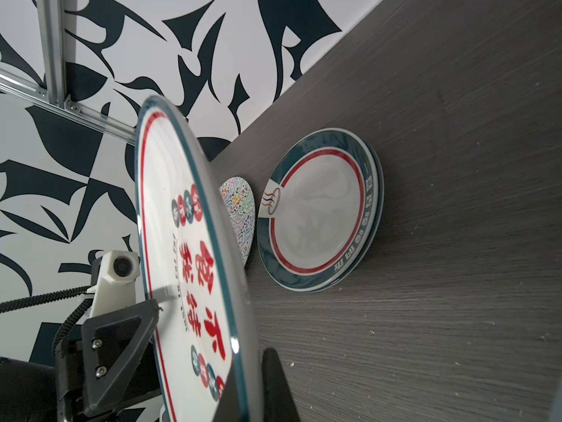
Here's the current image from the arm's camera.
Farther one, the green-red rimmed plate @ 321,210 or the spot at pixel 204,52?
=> the spot at pixel 204,52
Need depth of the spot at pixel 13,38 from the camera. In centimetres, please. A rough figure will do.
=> 45 cm
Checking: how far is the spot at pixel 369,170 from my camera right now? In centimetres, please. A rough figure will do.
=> 28 cm
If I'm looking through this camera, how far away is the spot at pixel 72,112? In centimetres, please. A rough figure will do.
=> 60 cm
